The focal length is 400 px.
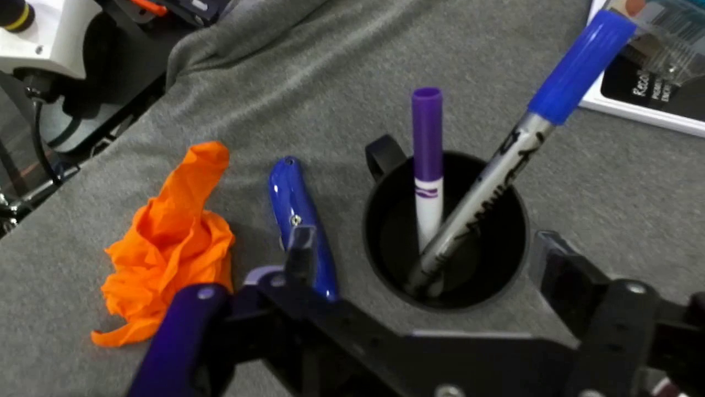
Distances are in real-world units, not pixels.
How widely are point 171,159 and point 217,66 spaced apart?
3.74 inches

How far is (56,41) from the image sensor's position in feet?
1.088

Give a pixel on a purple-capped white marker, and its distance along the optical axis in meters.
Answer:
(428, 138), 0.193 meters

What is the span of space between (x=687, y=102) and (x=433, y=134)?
0.261m

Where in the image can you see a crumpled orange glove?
(171, 253)

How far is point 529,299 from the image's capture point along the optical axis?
1.025 ft

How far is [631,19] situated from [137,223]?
0.392 metres

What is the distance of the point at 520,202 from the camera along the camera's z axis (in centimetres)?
20.2

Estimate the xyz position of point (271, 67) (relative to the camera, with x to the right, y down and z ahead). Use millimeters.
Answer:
(-75, -123, 374)

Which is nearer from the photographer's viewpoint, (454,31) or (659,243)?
(659,243)

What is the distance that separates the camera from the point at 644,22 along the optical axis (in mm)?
287

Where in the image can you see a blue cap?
(583,68)

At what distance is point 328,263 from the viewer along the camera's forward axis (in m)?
0.324

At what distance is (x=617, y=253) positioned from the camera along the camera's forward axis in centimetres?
31.5

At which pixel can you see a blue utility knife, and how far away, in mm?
[297,204], 331 mm

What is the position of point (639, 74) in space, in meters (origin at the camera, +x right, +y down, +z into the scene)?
(0.230, -0.102, 0.326)

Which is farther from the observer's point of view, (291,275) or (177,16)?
(177,16)

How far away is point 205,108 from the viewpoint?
370 millimetres

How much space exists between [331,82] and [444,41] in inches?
4.25

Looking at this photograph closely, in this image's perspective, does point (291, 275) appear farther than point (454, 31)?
No

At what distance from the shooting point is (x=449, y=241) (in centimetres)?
22.2
